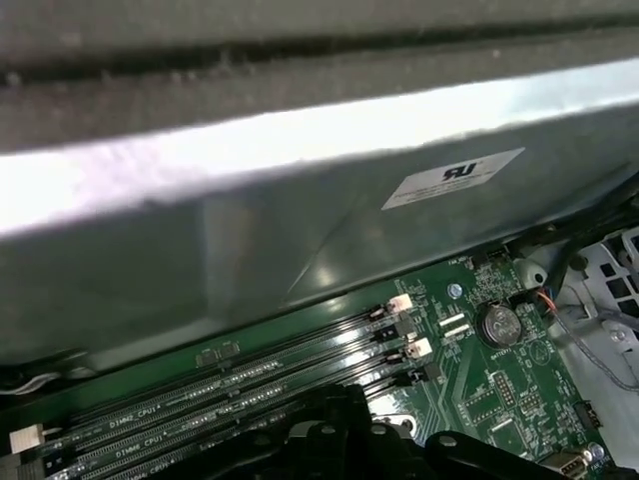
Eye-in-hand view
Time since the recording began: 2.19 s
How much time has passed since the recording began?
2.19 s

Range to the white label at column 454, row 178? Roughly is fine. Reply in plain English.
It's 9 centimeters away.

How far is the surface at column 518, row 143 from me, looking through this camera? Roughly is fine. Reply in plain English.
Around 8 centimeters.

From this vantage point, how far off is the surface at column 143, row 345? Roughly is fine. Reply in plain English.
Estimated at 15 centimeters.

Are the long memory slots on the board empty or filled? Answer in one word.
empty

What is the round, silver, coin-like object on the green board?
a coin cell battery

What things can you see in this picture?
circuit board, memory slots, coin battery, metal panel, sticker, cables, black gripper

